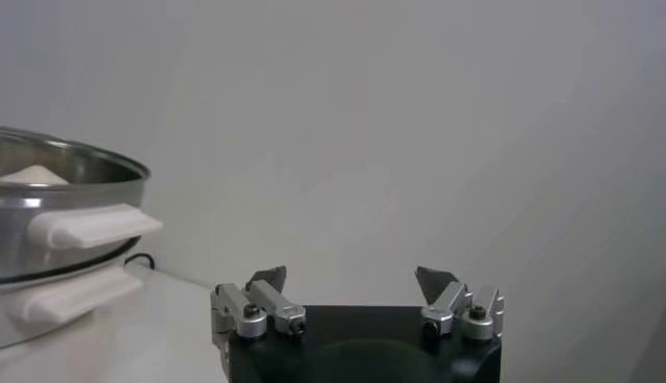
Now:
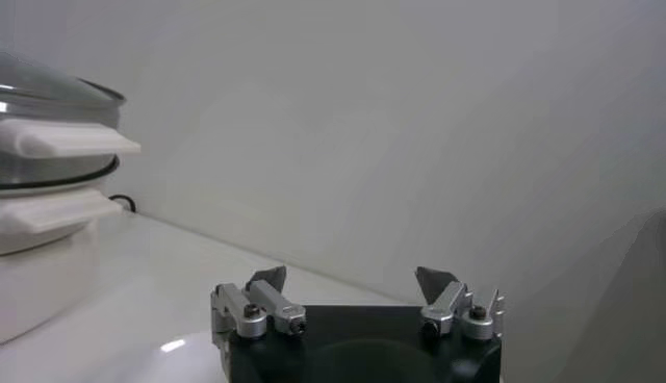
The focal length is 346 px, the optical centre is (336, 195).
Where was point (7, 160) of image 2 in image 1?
[38, 251]
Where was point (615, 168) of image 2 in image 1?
[642, 220]
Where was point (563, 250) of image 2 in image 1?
[593, 306]
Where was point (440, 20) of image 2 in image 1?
[451, 79]
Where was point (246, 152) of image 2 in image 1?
[263, 209]
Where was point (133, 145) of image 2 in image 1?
[156, 224]
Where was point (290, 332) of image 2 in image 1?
on the gripper
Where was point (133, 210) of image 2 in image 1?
[152, 267]
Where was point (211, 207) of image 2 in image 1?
[229, 263]
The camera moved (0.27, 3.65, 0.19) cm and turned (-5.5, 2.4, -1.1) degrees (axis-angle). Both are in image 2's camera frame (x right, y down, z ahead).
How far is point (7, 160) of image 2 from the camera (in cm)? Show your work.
Match in image 1: (38, 251)
Lens distortion: small
With the camera's turn undone = (38, 251) rotated by (5.5, -2.4, 1.1) degrees = (14, 213)
Shift in y = 213 - 160 = 53 px
Pixels from centre = 213 - 195 = 18 px
Depth = (focal length * move down - pixels from centre * move ahead) / shift = (346 * 3.65 - 18 * 0.19) / 53 = (1262.9 - 3.42) / 53 = 1259.48 / 53 = 23.8 cm
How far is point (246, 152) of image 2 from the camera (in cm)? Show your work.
Match in image 1: (263, 209)
Lens distortion: small
With the camera's turn undone = (263, 209) rotated by (5.5, -2.4, 1.1) degrees = (248, 174)
Shift in y = 174 - 152 = 22 px
Pixels from centre = 174 - 195 = -21 px
Depth = (focal length * move down - pixels from centre * move ahead) / shift = (346 * 3.65 - (-21) * 0.19) / 22 = (1262.9 - (-3.99)) / 22 = 1266.89 / 22 = 57.6 cm
